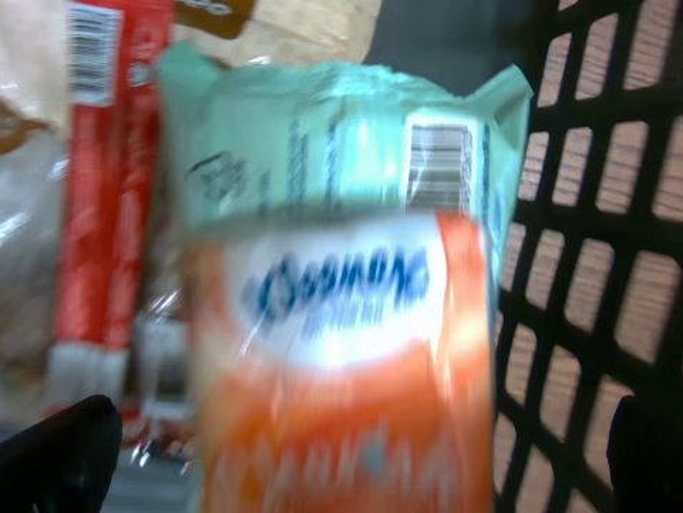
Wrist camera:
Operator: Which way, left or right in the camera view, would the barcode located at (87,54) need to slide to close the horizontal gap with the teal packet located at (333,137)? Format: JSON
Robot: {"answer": "right"}
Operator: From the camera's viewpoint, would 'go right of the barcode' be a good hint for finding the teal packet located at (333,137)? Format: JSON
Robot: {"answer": "yes"}
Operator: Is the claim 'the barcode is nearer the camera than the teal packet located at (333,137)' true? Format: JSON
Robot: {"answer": "no"}
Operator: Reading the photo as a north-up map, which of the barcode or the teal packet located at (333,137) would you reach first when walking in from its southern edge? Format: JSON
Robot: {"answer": "the teal packet"}
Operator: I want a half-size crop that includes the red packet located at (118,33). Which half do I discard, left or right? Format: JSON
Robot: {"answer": "right"}
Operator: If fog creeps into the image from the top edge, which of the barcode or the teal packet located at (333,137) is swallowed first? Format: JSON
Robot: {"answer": "the barcode"}
